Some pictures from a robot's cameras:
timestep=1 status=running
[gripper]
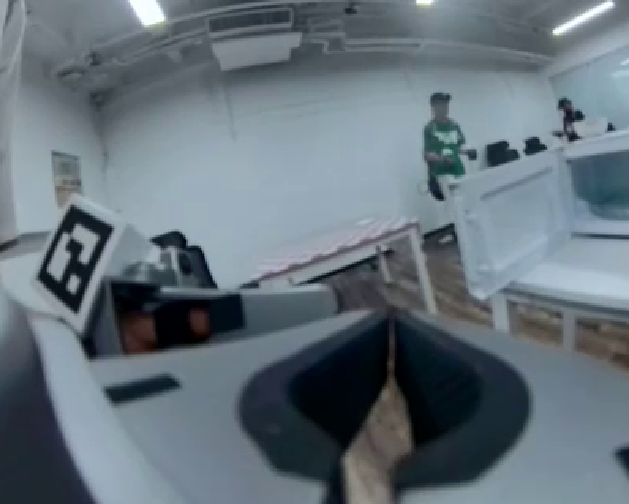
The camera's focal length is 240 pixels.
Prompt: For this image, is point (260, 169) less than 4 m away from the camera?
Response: Yes

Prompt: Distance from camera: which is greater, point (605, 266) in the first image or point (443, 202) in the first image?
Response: Looks like point (443, 202) in the first image.

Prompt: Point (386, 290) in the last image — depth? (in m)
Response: Approximately 2.27 m.

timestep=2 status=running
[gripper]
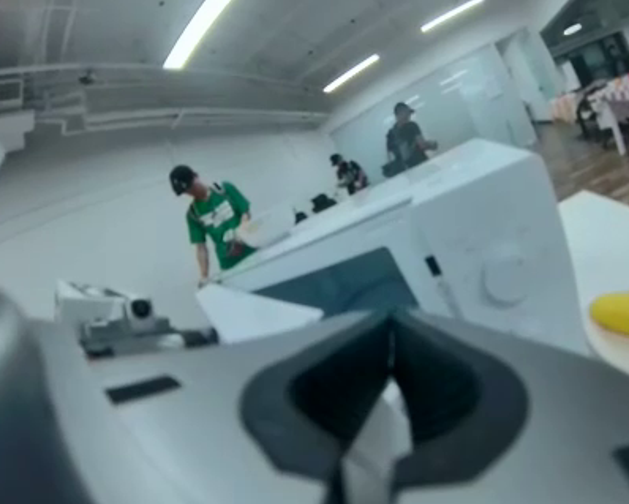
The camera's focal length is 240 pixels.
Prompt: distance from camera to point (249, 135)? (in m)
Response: Its depth is about 4.08 m.

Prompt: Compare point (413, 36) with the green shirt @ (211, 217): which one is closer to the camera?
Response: Looks like the green shirt @ (211, 217).

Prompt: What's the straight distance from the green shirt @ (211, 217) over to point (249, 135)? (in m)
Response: Just about 3.00 m.

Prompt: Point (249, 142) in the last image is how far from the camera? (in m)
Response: 4.05 m, roughly.

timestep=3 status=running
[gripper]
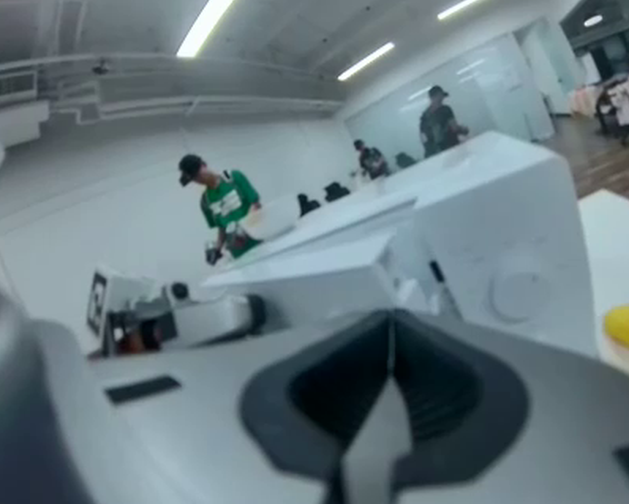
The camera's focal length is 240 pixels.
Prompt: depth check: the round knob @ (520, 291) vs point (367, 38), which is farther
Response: My answer is point (367, 38).

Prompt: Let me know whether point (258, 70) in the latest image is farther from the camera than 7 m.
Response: No

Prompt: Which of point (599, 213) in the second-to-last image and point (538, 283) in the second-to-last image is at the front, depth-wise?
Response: Point (538, 283) in the second-to-last image, I think.

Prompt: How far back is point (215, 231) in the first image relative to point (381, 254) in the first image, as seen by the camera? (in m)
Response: Approximately 0.56 m.

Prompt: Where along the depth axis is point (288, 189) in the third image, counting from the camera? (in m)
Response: It's 4.08 m away.

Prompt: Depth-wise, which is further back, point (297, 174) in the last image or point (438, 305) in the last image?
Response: It would be point (297, 174) in the last image.

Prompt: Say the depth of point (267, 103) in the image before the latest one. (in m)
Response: Its depth is about 4.20 m.

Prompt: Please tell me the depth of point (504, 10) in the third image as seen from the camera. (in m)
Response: I'd estimate 1.95 m.

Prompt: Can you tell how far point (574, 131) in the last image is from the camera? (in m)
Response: Estimated at 2.08 m.

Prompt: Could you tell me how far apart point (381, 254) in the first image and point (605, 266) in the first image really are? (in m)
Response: Somewhere around 2.15 m.

